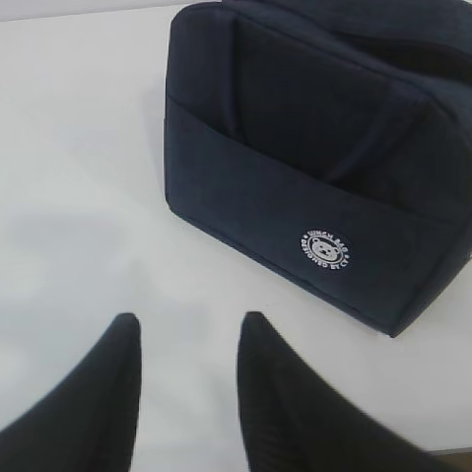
Q1. How far does the small round white badge sit from the gripper fingertips (centimeters)? Digits only.
A1. 23.0

